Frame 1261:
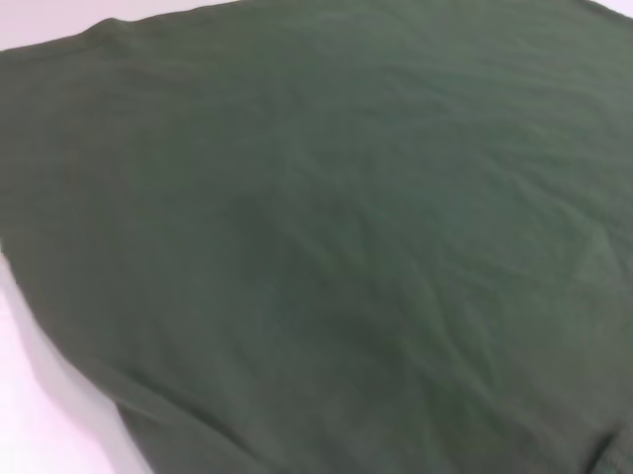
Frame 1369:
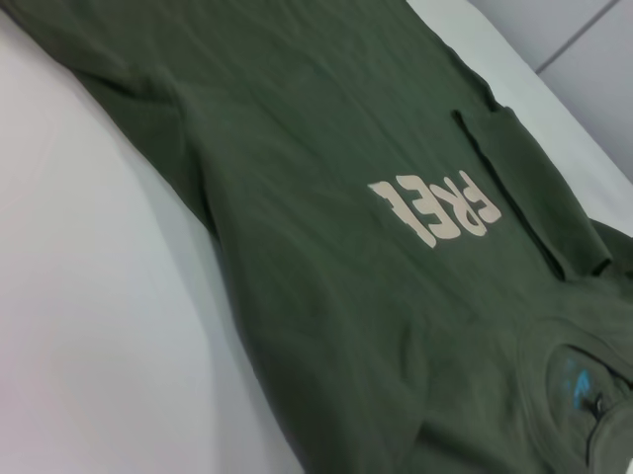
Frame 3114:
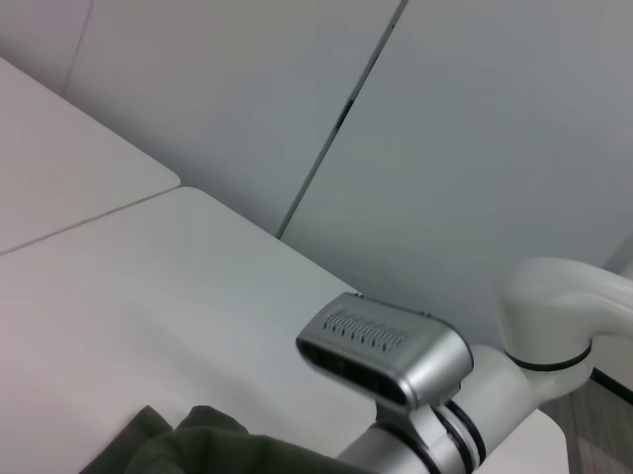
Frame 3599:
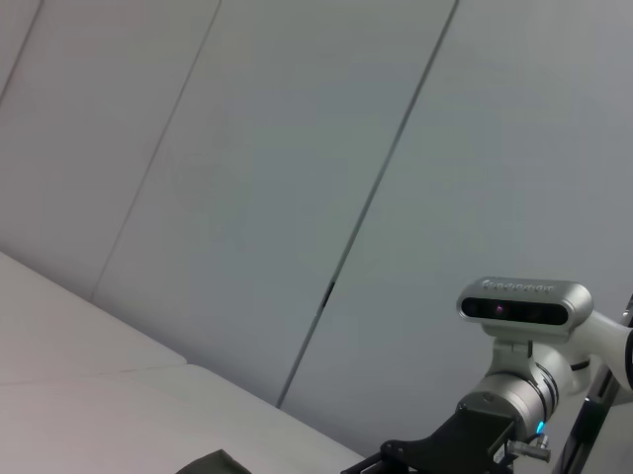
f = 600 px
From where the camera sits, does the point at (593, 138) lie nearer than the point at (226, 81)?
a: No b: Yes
b
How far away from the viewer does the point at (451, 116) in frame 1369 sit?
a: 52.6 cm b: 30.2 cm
a
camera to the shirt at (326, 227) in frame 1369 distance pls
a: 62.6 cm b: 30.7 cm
b
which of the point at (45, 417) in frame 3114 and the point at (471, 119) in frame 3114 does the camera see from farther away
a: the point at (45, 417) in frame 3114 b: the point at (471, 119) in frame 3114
b
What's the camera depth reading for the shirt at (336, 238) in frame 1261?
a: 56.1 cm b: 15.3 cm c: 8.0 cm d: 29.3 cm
d
